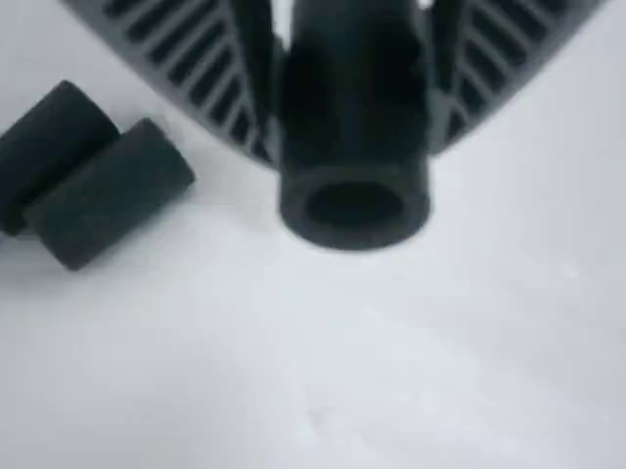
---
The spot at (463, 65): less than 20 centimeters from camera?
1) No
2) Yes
2)
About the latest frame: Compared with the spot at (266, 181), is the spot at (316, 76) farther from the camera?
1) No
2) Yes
1)
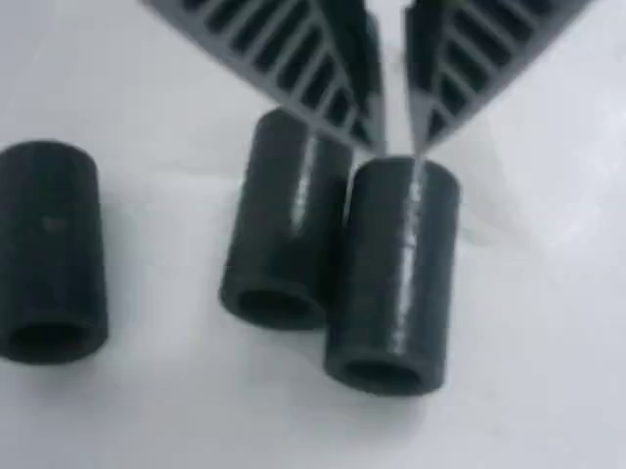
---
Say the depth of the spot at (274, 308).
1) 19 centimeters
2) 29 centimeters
1)
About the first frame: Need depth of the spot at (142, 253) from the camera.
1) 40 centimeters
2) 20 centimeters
2)
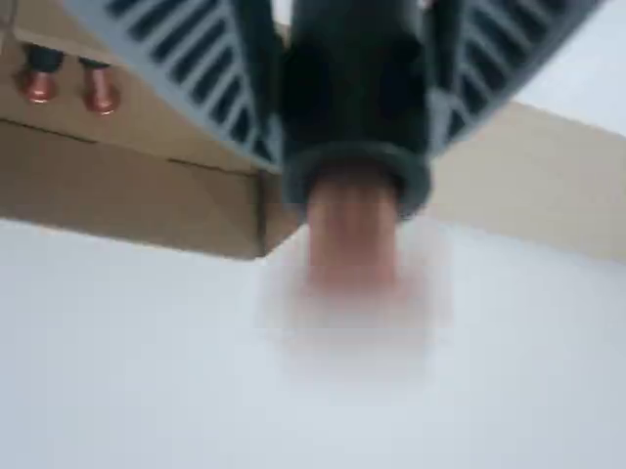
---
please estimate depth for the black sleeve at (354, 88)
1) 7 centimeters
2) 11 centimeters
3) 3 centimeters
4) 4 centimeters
2)
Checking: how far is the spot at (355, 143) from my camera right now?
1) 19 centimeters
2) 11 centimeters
2)
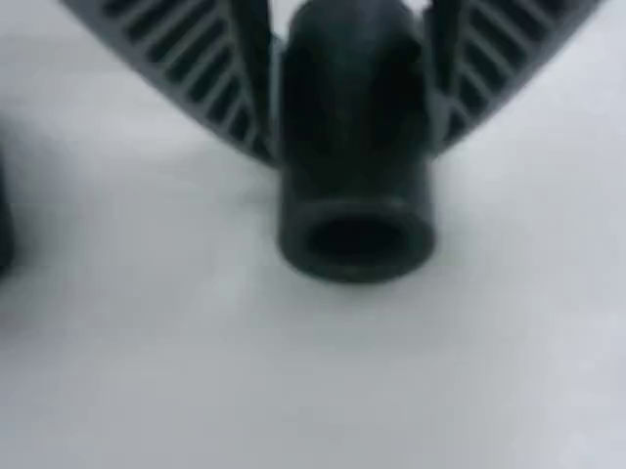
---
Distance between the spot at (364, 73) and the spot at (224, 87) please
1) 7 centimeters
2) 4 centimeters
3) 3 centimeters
3)
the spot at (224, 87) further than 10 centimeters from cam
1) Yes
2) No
2)
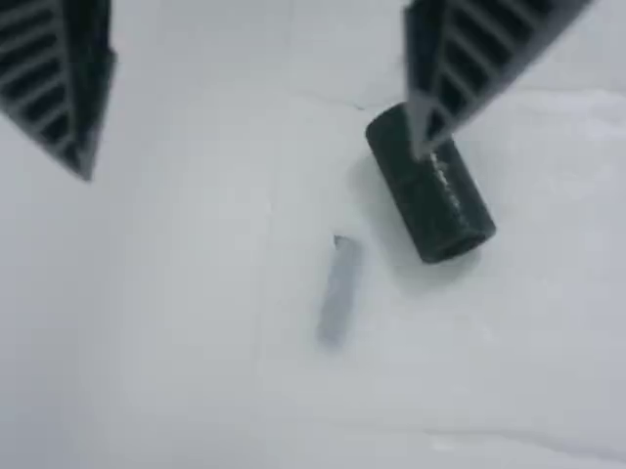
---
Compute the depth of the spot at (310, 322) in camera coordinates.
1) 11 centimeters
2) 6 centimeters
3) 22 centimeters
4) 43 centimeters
3)
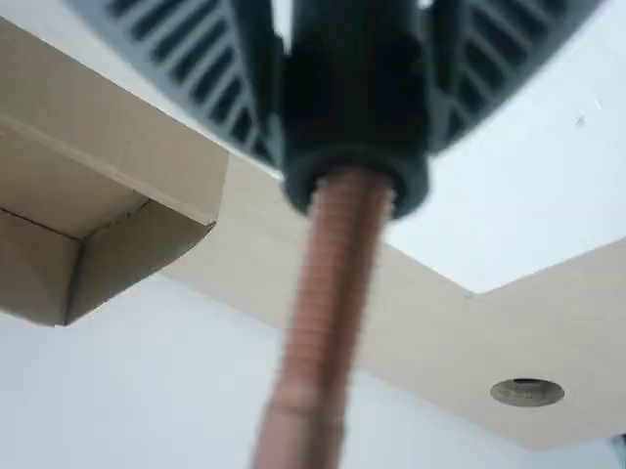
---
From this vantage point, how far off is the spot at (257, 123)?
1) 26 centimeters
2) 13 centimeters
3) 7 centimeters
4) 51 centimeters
2)
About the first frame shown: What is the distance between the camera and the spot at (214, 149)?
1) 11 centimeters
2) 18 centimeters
2)
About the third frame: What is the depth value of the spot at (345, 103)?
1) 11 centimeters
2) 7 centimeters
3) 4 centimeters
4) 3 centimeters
1)
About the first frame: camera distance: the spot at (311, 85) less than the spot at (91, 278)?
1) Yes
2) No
1)
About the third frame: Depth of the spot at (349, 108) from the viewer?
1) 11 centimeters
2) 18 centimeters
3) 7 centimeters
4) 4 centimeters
1)
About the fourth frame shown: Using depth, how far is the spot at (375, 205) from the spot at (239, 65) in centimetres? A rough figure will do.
3 centimeters
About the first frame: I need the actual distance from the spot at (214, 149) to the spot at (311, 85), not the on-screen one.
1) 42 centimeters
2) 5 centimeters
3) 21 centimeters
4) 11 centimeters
4)
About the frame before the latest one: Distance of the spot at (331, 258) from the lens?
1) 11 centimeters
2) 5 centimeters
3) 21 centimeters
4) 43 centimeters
3)
